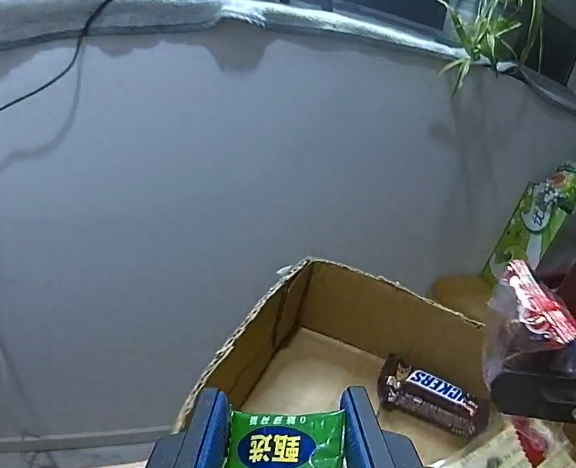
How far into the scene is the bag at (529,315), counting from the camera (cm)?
13.4
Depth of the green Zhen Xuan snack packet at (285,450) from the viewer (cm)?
10.1
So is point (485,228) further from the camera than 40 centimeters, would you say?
Yep
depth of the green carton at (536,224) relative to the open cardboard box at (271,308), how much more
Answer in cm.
51.6
